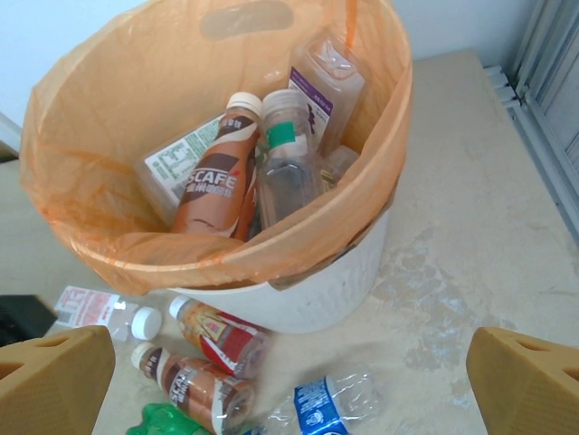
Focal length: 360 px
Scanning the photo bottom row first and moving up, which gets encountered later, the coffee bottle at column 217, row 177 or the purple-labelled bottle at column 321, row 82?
the purple-labelled bottle
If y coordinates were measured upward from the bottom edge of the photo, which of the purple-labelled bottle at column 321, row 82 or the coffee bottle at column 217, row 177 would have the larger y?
the purple-labelled bottle
